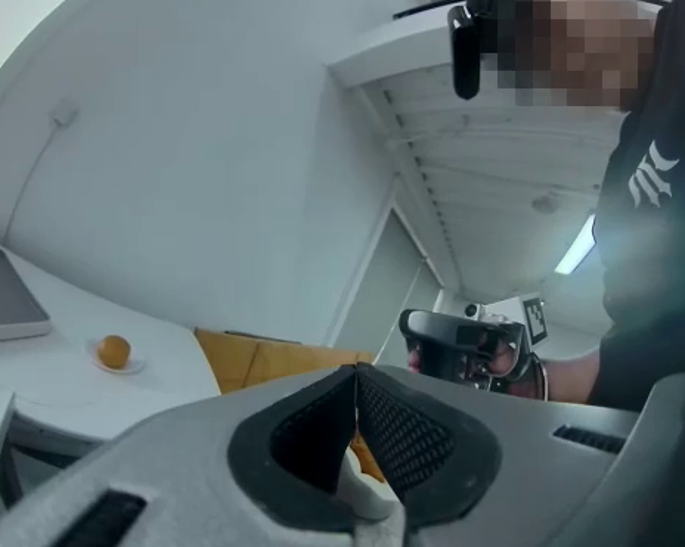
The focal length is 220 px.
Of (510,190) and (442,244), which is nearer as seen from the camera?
(510,190)

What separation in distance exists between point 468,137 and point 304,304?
1781 mm

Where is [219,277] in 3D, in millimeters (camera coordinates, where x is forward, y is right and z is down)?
(1026, -611, 29)

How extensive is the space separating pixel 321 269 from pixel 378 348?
2.052 metres

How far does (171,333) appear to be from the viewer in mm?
689

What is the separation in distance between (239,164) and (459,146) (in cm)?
166.2

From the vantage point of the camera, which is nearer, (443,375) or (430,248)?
(443,375)

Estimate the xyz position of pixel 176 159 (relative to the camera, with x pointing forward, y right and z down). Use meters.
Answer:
(0.723, -0.688, -0.456)

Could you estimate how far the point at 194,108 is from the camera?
69.1 cm

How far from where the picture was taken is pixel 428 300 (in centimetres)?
429.0

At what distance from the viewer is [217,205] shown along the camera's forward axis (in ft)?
3.019

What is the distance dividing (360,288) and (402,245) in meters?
0.887

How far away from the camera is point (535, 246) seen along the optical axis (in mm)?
2193

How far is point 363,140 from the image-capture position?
1.502 m

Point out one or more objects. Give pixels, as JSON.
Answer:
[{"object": "small shallow white plate", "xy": [132, 366]}]

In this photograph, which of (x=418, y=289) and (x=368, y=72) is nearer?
(x=368, y=72)

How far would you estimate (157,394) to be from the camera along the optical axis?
0.391m

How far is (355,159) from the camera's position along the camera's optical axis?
4.896 ft
